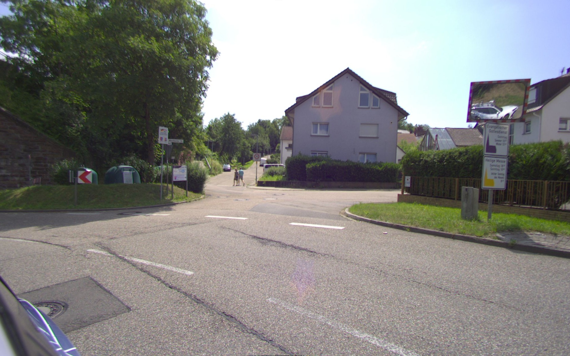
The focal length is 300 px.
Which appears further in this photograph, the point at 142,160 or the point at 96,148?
the point at 142,160

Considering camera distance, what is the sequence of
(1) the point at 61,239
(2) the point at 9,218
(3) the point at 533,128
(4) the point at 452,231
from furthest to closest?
(3) the point at 533,128, (2) the point at 9,218, (1) the point at 61,239, (4) the point at 452,231

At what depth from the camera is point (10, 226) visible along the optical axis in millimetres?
9121

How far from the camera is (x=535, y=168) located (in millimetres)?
8166

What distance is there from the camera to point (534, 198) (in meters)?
8.59

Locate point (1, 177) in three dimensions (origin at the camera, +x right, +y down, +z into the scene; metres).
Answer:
(-15.92, 0.01, 16.89)

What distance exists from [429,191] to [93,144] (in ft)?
66.3

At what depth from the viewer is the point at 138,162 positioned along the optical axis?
843 inches

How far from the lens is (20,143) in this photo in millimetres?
17264

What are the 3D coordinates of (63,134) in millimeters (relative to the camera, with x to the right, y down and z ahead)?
(-13622, -2566, 18554)

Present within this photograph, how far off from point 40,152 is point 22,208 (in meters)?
7.06

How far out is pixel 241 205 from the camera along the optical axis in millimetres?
13367

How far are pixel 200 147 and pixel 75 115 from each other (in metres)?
13.0

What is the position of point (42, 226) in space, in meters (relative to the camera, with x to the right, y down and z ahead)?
(-7.16, 1.45, 8.89)

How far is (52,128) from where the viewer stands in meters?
18.2

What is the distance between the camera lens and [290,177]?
2673cm

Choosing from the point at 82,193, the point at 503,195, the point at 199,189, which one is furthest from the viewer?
the point at 199,189

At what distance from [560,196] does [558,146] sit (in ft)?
4.28

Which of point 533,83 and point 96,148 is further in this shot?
point 96,148

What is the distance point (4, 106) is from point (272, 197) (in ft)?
53.9

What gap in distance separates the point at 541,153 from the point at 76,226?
13163mm

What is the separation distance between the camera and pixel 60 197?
13099mm
